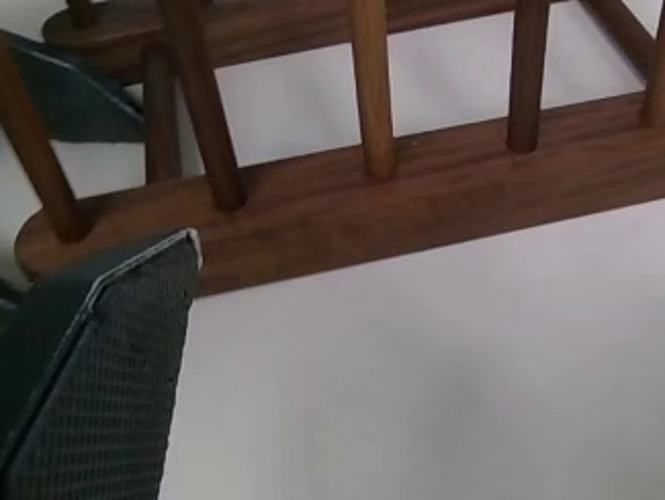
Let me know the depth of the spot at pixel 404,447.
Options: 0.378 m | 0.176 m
0.176 m
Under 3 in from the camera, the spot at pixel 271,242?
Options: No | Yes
No
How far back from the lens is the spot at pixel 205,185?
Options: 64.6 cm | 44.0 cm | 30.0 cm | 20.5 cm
20.5 cm
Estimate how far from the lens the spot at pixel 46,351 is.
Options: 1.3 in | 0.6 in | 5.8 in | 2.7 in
2.7 in
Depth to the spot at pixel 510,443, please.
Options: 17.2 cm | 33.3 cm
17.2 cm
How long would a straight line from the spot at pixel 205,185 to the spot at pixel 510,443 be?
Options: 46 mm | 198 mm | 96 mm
96 mm
